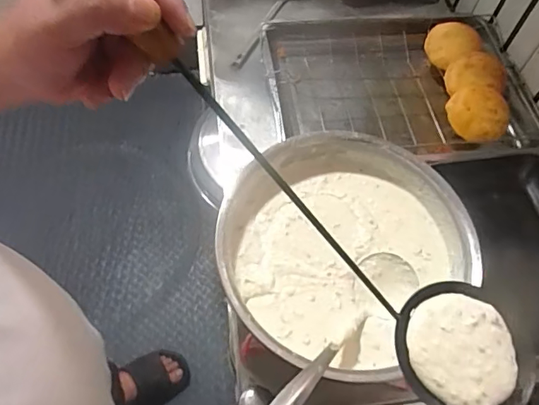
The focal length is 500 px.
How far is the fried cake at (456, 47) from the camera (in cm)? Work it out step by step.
Endpoints: (427, 60), (477, 31)
Real span ≈ 9.2 cm
Apparent span = sqrt((477 - 427)^2 + (60 - 31)^2) = 58 px
Distance = focal length * real span / apparent span = 500 * 9.2 / 58 = 79.3 cm
